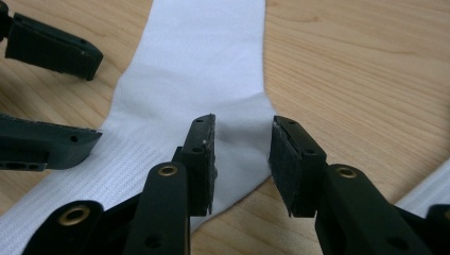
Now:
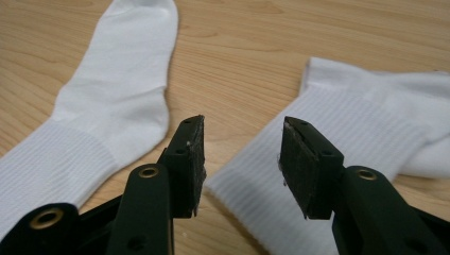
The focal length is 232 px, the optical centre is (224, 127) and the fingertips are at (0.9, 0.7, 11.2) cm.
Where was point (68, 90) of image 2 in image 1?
[128, 82]
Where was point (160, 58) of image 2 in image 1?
[250, 48]
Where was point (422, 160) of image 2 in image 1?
out of view
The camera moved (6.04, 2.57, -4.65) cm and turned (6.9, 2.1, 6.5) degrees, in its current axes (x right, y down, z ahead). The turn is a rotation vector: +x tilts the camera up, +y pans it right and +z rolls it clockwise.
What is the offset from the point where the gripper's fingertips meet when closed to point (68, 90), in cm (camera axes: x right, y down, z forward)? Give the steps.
Same point in image 1: (128, 82)
Lens distortion: small
Without the rotation = (128, 82) rotated by (-6.9, -2.1, -6.5) degrees = (116, 122)
Parallax in x = 116 - 68 = 48 px
Pixels from centre = 116 - 224 = -108 px
Depth = (focal length * move right - pixels from centre * move ahead) / parallax = (232 * 6.04 - (-108) * (-4.65)) / 48 = (1401.28 - 502.2) / 48 = 899.08 / 48 = 18.7 cm
Right of the camera = (x - centre x) * depth / focal length = (68 - 224) * 18.7 / 232 = -12.6 cm
Down from the camera = (y - centre y) * depth / focal length = (90 - 127) * 18.7 / 232 = -3.0 cm
From the fingertips = (right, down, depth) - fingertips = (-12.6, -3.0, 18.7) - (0.9, 0.7, 11.2) = (-13.5, -3.7, 7.5) cm
Would the fingertips close on that exact spot? no
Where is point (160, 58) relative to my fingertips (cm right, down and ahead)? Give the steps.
Same point in image 1: (250, 48)
Lens distortion: small
Without the rotation = (250, 48) rotated by (-6.9, -2.1, -6.5) degrees = (233, 76)
Parallax in x = 233 - 160 = 73 px
Pixels from centre = 233 - 224 = 9 px
Depth = (focal length * move right - pixels from centre * move ahead) / parallax = (232 * 6.04 - 9 * (-4.65)) / 73 = (1401.28 - (-41.85)) / 73 = 1443.13 / 73 = 19.8 cm
Right of the camera = (x - centre x) * depth / focal length = (160 - 224) * 19.8 / 232 = -5.5 cm
Down from the camera = (y - centre y) * depth / focal length = (58 - 127) * 19.8 / 232 = -5.9 cm
From the fingertips = (right, down, depth) - fingertips = (-5.5, -5.9, 19.8) - (0.9, 0.7, 11.2) = (-6.4, -6.6, 8.6) cm
Would the fingertips close on that exact spot? no
